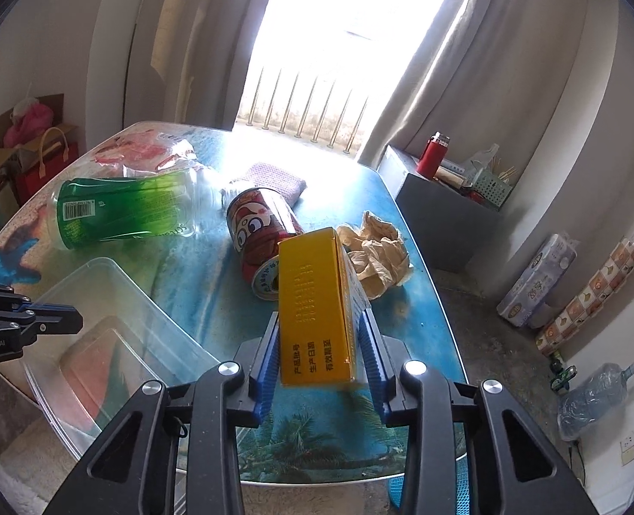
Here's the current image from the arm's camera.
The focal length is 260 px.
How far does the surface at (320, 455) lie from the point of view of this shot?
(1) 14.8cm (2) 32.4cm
1
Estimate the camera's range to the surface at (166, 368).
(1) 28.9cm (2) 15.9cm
2
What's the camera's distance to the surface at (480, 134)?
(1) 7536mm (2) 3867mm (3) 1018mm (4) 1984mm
3
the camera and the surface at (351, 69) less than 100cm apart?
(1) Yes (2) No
2
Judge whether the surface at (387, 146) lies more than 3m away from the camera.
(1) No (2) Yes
1
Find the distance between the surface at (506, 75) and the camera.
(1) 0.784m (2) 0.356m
1
